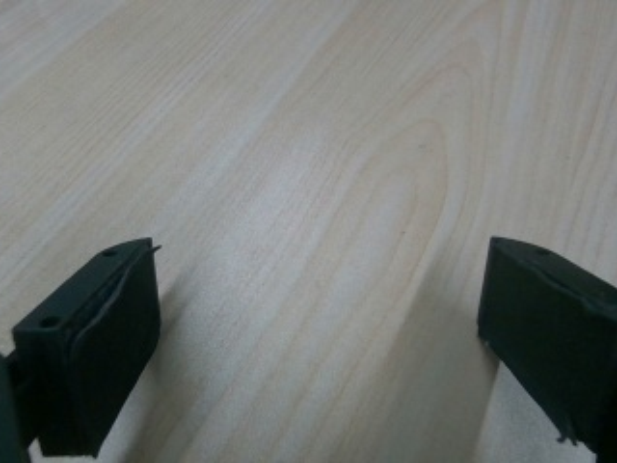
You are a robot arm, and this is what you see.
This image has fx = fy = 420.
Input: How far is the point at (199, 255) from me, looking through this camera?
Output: 118 mm
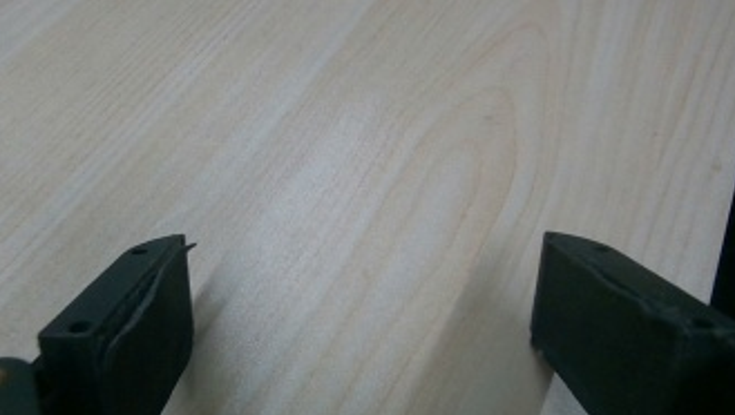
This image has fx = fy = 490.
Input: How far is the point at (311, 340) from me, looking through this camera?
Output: 108 mm
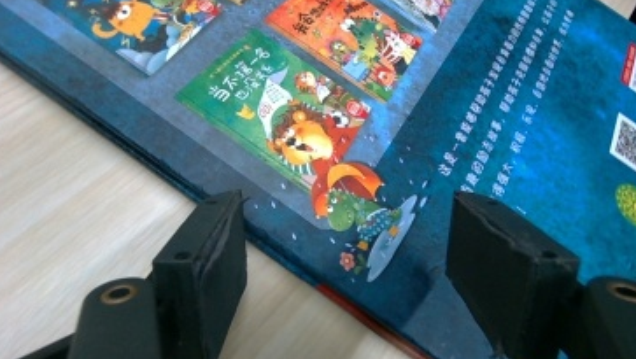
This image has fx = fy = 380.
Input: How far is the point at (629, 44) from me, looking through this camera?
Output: 210 mm
